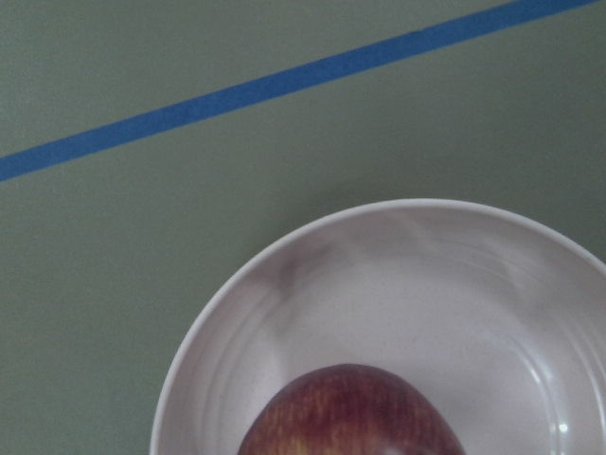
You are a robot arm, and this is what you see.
How far away from the viewer does pixel (513, 42) sit? Answer: 0.185 m.
Need to know if pixel (357, 63) is further from the camera than pixel (408, 391). Write 1 for yes and 0 for no. Answer: 1
Estimate the true distance between pixel (357, 63) and pixel (55, 38). Answer: 0.132 m.
Quick sanity check: pixel (55, 38) more than 0.1 m out from the camera? Write 1 for yes and 0 for no. Answer: 1
depth from camera for pixel (455, 179) Answer: 0.186 m.
How far into the scene is pixel (525, 292), counting from the camera? Answer: 0.172 m.
From where this photo was taken, how far away is pixel (487, 247)? Answer: 0.168 m.
